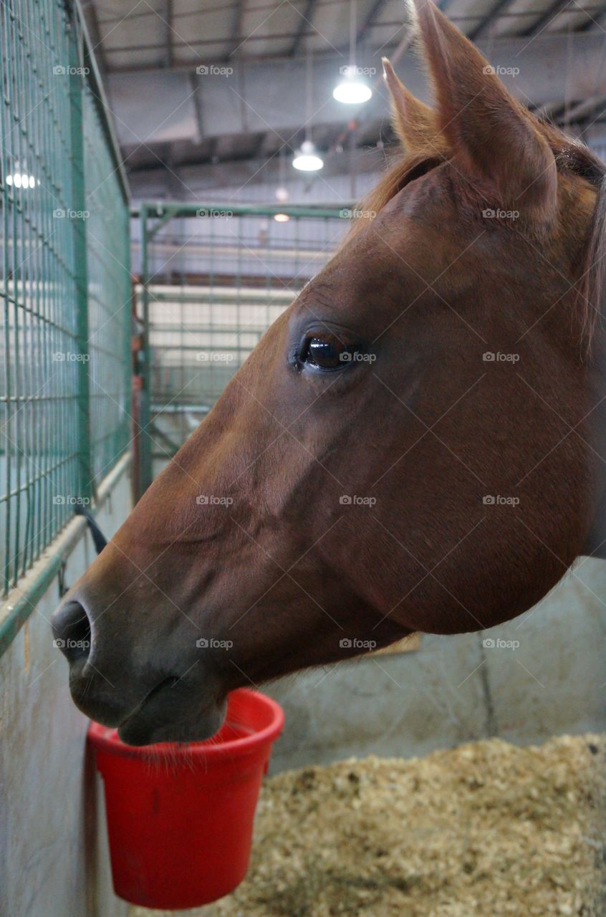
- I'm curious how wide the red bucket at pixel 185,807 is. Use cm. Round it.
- 32 centimeters
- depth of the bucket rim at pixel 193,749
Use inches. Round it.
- 54 inches
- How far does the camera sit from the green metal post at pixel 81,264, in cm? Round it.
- 170 centimeters
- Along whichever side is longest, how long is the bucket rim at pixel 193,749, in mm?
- 308 millimeters
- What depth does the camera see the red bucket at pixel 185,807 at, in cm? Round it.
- 140 centimeters
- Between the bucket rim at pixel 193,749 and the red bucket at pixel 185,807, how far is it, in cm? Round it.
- 11 centimeters
